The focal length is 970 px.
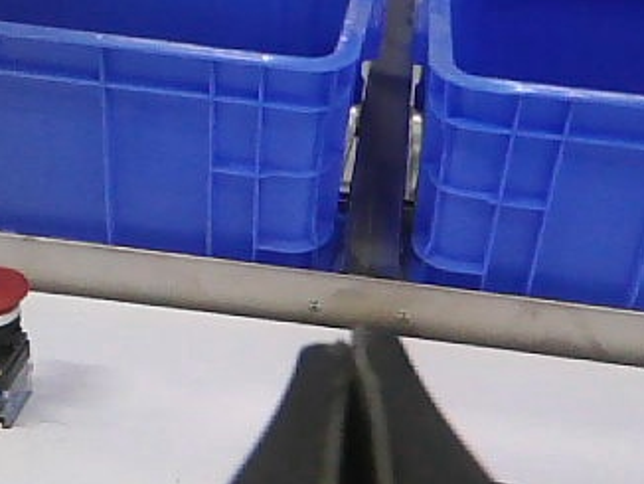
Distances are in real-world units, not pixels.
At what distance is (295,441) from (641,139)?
1.618 feet

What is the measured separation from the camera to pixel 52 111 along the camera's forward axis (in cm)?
57.7

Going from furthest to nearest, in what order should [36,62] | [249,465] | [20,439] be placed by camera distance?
[36,62] > [20,439] > [249,465]

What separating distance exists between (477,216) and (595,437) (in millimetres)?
141

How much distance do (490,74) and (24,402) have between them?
494 millimetres

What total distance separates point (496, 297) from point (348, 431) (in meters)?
0.528

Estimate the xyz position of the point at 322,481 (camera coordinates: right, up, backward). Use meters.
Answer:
(0.000, -0.020, -0.085)

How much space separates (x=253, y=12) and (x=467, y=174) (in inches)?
13.47

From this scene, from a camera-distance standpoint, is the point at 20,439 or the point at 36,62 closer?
the point at 20,439

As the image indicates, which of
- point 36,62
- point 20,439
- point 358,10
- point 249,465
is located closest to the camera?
point 249,465

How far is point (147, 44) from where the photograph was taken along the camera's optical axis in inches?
21.29

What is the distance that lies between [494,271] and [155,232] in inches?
8.51

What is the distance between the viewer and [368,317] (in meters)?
0.628

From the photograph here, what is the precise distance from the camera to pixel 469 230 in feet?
1.961

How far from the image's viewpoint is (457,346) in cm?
61.6

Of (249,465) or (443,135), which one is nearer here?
(249,465)

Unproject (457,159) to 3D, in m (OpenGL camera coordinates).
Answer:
(0.080, 0.049, -0.569)

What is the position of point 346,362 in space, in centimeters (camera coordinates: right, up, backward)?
(0.3, -1.3, -10.7)

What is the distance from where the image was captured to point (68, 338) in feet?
1.941

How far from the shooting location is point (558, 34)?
82.4 centimetres

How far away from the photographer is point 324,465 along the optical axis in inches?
3.42

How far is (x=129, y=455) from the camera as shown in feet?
1.673

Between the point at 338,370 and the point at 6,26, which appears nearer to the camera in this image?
the point at 338,370
